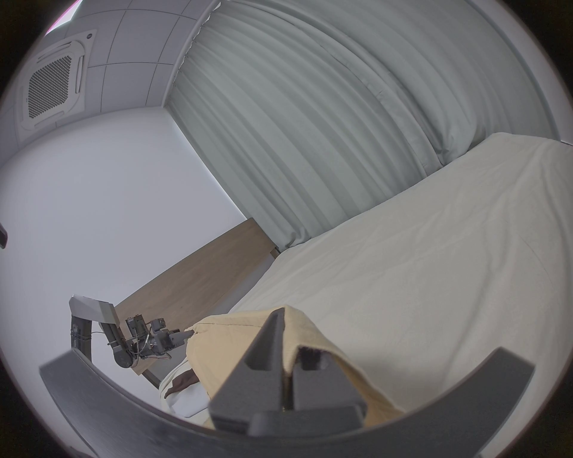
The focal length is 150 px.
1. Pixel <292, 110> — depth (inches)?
It's about 35.8 inches away.
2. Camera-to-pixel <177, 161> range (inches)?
About 51.3 inches.
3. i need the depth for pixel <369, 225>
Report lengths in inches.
Its depth is about 29.8 inches.
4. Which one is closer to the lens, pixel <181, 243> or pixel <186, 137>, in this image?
That would be pixel <181, 243>.
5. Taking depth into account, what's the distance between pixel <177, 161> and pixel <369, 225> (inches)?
Around 69.7 inches, point to point.
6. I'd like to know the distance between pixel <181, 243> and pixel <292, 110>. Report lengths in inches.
Approximately 50.1 inches.
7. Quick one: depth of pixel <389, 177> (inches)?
I'd estimate 33.6 inches.
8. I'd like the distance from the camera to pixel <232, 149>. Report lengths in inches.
The depth is 50.5 inches.
